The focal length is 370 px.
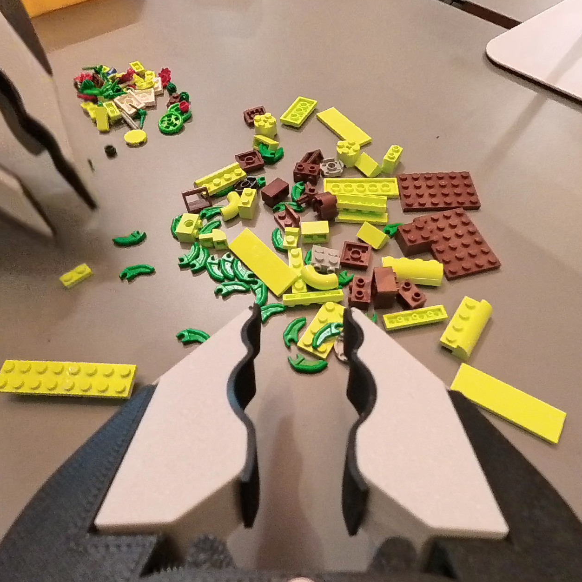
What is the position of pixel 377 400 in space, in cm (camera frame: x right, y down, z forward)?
(2.1, 2.7, 8.6)

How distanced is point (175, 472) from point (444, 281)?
0.596 feet

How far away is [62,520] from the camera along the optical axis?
0.195 feet

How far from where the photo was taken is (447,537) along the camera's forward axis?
0.182 feet

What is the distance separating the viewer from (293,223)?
0.780 feet

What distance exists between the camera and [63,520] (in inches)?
2.34

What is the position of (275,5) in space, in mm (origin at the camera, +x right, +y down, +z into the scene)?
(-13, -281, 432)

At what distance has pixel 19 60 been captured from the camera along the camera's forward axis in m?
0.207

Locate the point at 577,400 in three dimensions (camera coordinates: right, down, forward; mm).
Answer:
(133, 53, 163)

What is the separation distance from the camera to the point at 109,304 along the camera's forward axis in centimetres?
21.1

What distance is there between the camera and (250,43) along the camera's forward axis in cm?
38.7

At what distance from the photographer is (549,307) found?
0.195 m

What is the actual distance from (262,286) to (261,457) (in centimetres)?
9.2

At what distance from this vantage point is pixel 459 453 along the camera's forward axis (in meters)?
0.070
